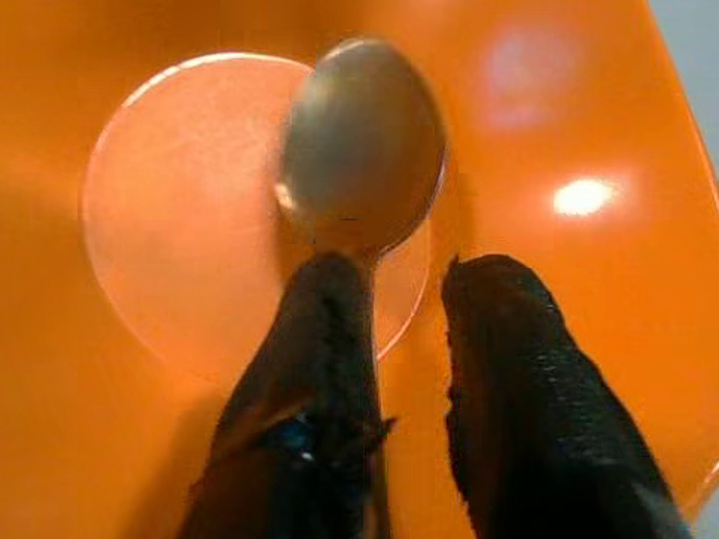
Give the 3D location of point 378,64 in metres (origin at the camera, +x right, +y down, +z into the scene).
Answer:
(0.005, -0.048, 0.139)

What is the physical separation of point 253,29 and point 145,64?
0.029m

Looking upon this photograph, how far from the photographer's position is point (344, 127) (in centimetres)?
13.5

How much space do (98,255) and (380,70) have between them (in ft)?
0.267

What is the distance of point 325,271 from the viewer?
0.088 m

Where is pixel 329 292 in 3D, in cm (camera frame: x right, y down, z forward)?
(-0.4, 0.3, 8.1)

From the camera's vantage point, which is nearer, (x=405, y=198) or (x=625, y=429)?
(x=625, y=429)

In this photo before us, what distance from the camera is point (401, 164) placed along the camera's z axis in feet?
0.441

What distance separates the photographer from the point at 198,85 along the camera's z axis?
0.504 feet

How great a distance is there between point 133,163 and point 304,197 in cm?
4.6

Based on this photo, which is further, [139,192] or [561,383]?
[139,192]

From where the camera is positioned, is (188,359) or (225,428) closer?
(225,428)

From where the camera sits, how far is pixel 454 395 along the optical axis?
0.272 ft

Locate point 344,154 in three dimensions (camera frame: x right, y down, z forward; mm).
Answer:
(-3, -26, 136)

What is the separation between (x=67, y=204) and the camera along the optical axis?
0.473ft

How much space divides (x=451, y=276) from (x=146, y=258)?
3.40 inches

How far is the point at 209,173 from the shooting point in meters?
0.153

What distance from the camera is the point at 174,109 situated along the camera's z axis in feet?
0.500

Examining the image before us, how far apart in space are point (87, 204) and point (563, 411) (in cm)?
12.5

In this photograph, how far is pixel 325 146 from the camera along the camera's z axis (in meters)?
0.137

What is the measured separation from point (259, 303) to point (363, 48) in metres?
0.067
